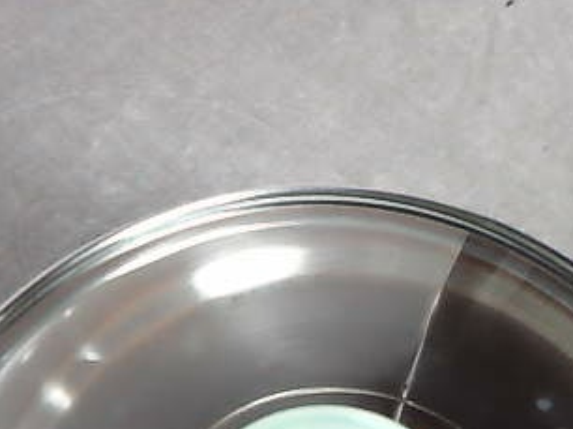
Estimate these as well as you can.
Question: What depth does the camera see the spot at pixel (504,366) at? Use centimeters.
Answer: Maybe 18.2 cm.

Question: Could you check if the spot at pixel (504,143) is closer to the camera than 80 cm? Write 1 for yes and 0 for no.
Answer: 1

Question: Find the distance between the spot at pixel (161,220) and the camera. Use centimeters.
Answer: Close to 18.4 cm.

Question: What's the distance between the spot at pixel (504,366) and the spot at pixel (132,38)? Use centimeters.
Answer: Somewhere around 29.3 cm.

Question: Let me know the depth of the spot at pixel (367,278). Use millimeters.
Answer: Maybe 188 mm.

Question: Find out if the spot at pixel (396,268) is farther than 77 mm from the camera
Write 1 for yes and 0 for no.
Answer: 1

